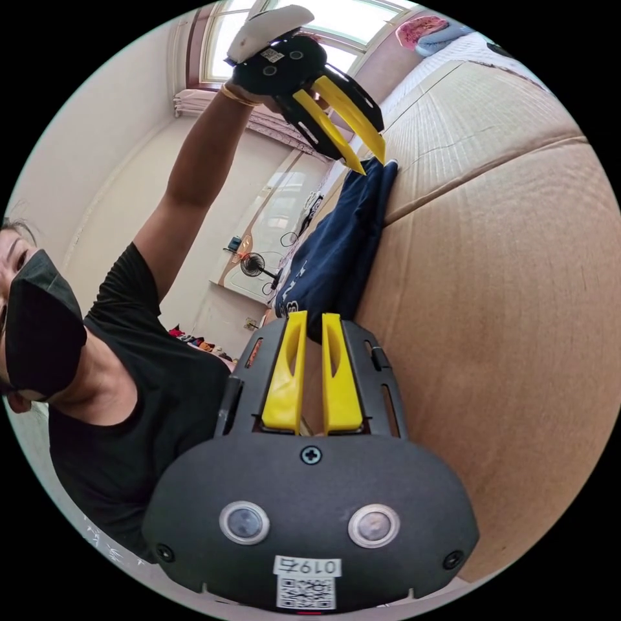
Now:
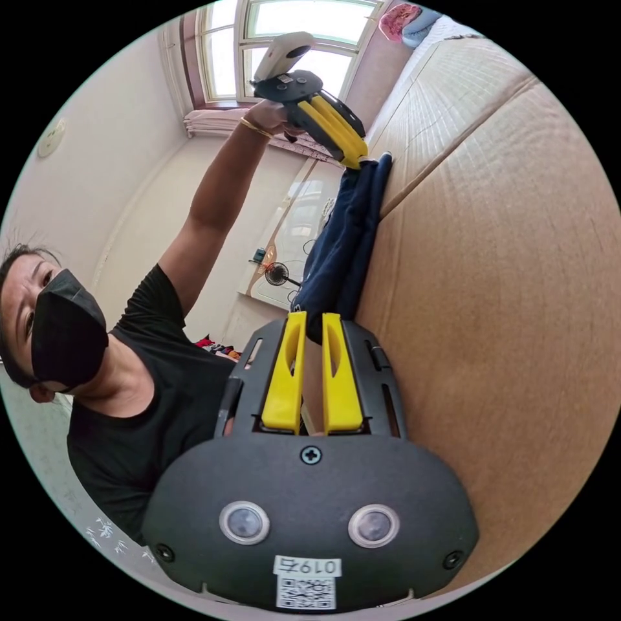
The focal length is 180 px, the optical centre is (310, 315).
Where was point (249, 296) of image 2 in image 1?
[221, 286]
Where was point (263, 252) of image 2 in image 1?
[239, 241]
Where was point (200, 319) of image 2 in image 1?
[174, 308]
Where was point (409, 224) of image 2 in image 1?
[417, 236]
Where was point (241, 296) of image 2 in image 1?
[213, 285]
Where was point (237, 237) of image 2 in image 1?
[213, 224]
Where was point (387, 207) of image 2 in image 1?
[394, 215]
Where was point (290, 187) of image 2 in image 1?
[271, 177]
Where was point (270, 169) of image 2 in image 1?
[253, 156]
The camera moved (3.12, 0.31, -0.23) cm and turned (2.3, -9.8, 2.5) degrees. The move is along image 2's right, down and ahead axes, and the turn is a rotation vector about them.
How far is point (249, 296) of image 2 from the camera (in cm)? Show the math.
Same point in image 1: (221, 286)
Lens distortion: too large to triangulate
Estimated depth ≈ 152.5 cm
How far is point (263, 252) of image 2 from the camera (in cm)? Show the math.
Same point in image 1: (239, 241)
Lens distortion: too large to triangulate
Estimated depth ≈ 154.2 cm
